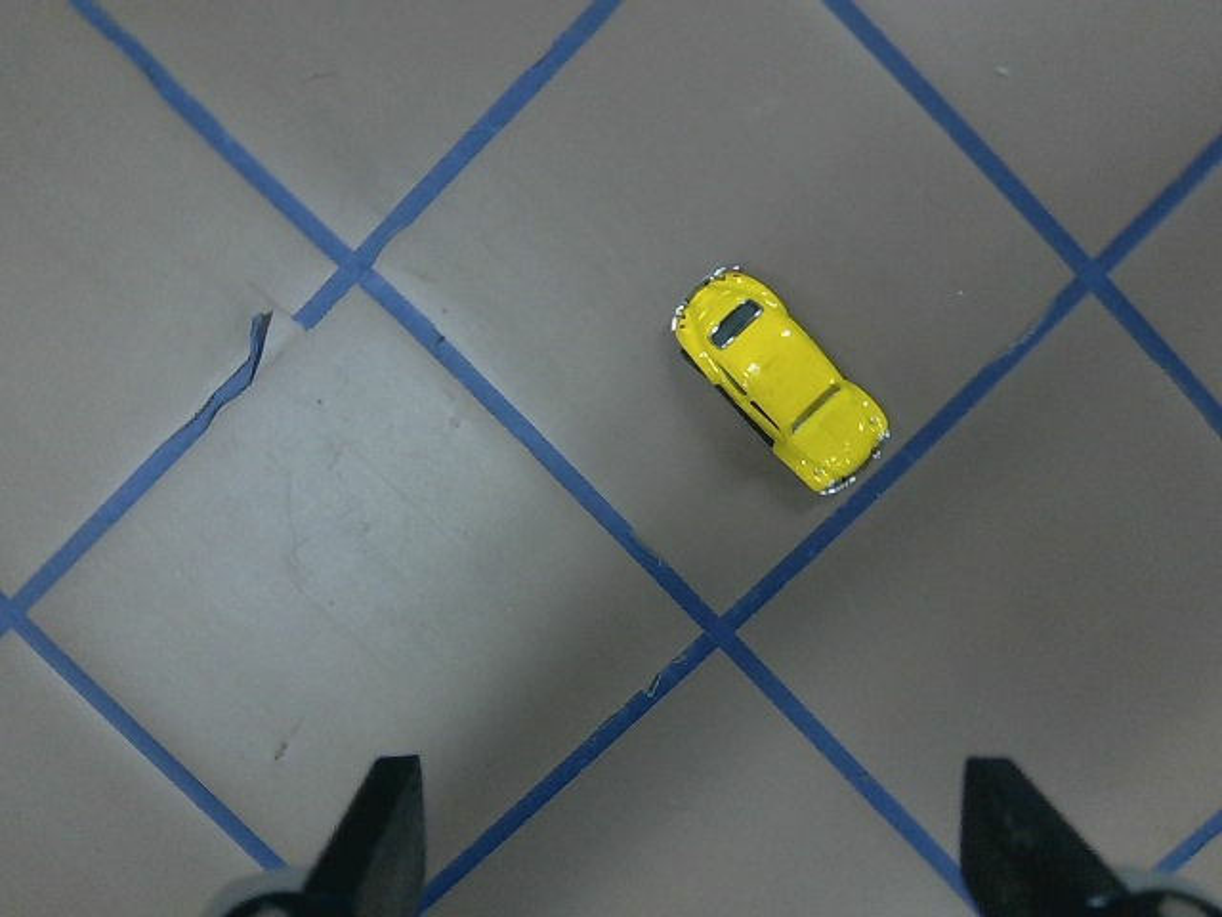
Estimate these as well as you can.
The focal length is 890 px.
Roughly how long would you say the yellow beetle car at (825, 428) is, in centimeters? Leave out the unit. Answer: 11.0
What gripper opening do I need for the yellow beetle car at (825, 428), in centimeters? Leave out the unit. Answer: 4.2
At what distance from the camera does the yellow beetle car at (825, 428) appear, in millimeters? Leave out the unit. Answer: 386
